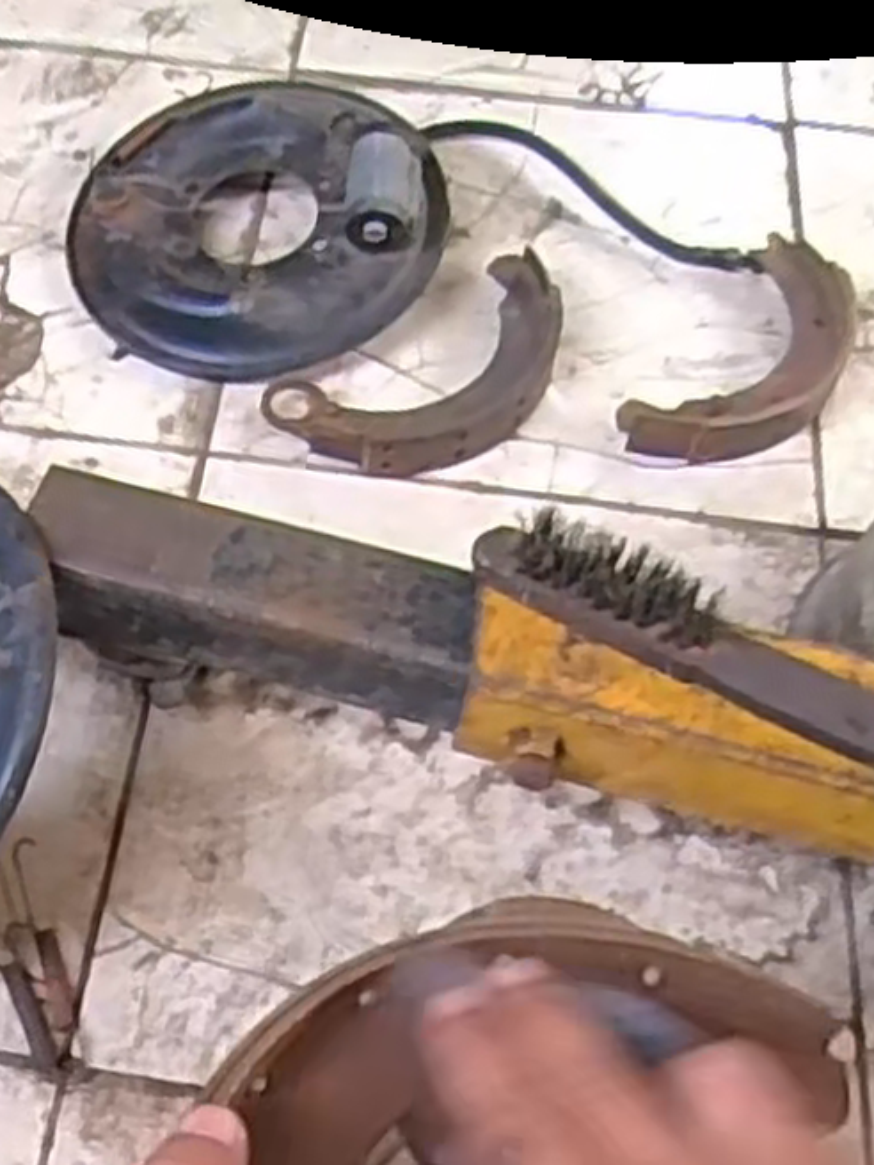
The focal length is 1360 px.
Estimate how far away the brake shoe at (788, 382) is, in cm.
93.1
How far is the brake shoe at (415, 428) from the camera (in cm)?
92.5
